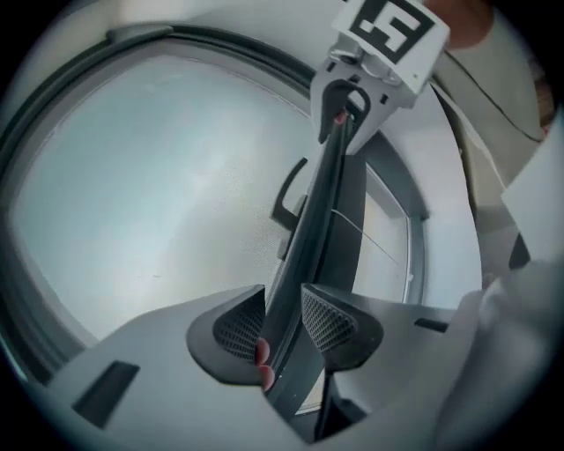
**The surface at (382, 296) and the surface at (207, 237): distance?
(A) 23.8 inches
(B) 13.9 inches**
A

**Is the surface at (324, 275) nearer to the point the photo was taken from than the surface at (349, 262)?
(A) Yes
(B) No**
A

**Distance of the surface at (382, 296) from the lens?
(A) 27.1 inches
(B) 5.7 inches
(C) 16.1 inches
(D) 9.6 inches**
C

